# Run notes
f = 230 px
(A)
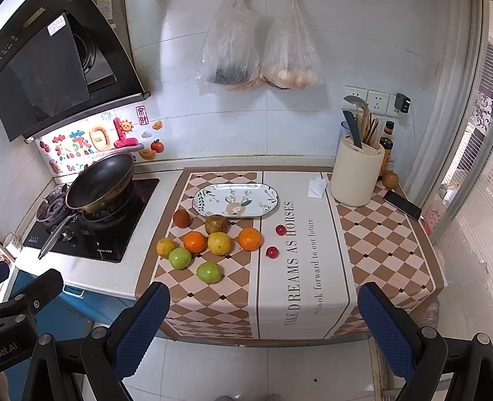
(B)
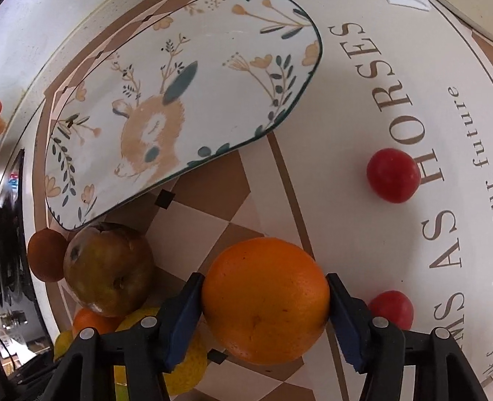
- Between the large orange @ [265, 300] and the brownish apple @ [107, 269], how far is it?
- approx. 3.5 in
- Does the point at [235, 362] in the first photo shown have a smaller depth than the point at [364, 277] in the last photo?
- no
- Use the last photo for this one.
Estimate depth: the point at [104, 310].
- approx. 4.1 in
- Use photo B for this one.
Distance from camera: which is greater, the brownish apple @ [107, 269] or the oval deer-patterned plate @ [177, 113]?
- the oval deer-patterned plate
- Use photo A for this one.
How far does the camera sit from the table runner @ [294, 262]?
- approx. 22.5 in
